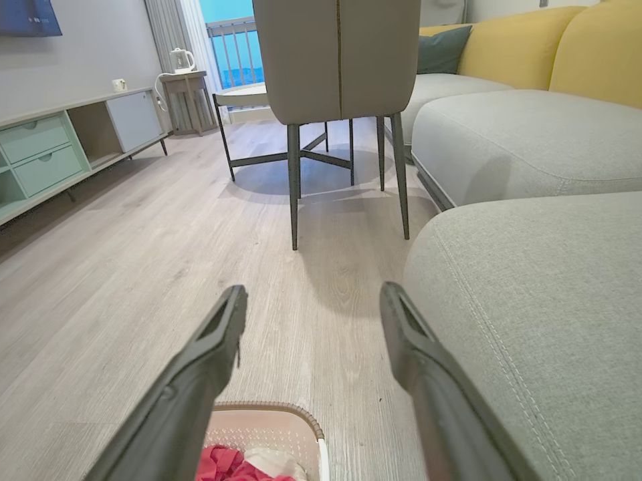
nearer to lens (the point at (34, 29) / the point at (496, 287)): the point at (496, 287)
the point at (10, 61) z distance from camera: 67.2 inches
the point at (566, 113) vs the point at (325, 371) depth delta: 8.7 inches
